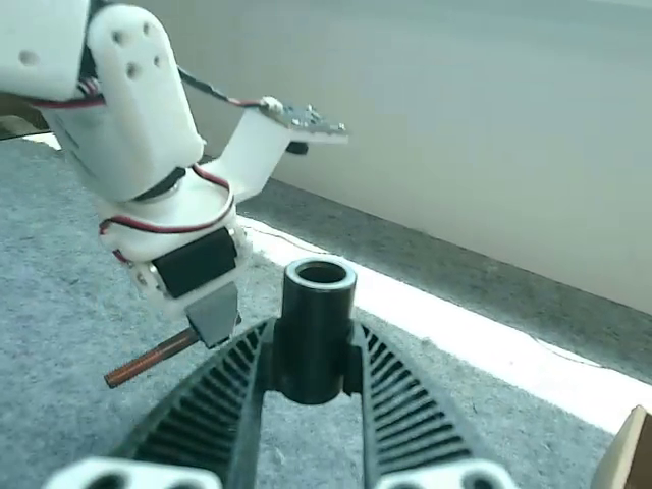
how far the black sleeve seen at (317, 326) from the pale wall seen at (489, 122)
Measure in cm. Approximately 38 cm.
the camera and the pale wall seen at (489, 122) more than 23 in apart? no
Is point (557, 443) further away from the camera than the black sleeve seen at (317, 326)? yes
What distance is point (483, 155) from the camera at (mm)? 451 mm from the camera.
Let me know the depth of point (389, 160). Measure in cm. I'd estimate 51 cm.
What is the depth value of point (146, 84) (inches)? That's 6 in.
